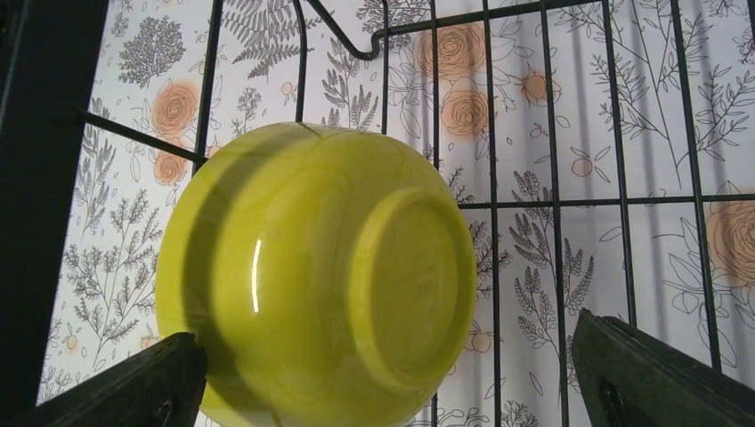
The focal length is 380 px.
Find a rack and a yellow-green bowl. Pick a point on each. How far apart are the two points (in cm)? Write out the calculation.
Rack: pixel (549, 204), depth: about 18.8 cm
Yellow-green bowl: pixel (312, 276), depth: about 8.7 cm
Gap in the image plane: about 10.2 cm
Depth gap = 18.8 - 8.7 = 10.1 cm
Straight-line distance = sqrt(gap in the image plane^2 + depth gap^2) = sqrt(10.2^2 + 10.1^2) = 14.4 cm
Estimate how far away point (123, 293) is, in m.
0.256
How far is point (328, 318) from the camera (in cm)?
8.9
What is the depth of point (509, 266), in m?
0.189
